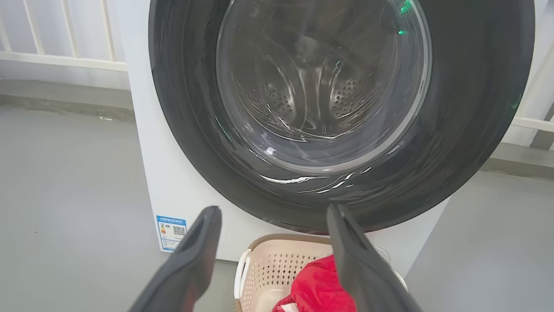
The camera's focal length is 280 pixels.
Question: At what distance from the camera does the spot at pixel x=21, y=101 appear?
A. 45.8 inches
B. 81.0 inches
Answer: A. 45.8 inches

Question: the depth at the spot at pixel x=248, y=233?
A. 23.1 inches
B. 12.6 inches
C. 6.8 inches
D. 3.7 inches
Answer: A. 23.1 inches

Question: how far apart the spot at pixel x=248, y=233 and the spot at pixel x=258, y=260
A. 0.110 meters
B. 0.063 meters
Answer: B. 0.063 meters

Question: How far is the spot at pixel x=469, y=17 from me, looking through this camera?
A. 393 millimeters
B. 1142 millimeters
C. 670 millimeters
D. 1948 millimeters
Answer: A. 393 millimeters

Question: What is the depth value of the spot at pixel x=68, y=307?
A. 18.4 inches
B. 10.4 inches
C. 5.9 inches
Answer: A. 18.4 inches

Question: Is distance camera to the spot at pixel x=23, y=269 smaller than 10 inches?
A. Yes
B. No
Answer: B. No

